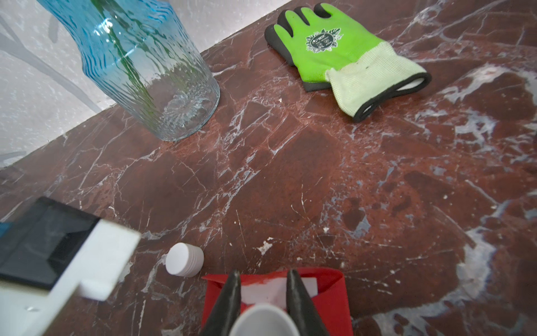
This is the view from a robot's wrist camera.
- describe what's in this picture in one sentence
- a reddish-brown marble-patterned surface with a blue vase holding stems, a green and white work glove, a small white cylindrical object, a blurry black and white object, and an open red container by the gripper.
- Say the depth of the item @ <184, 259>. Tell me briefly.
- Looks like 15.6 centimetres.
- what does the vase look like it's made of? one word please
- glass
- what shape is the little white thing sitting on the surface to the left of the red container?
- a short cylinder
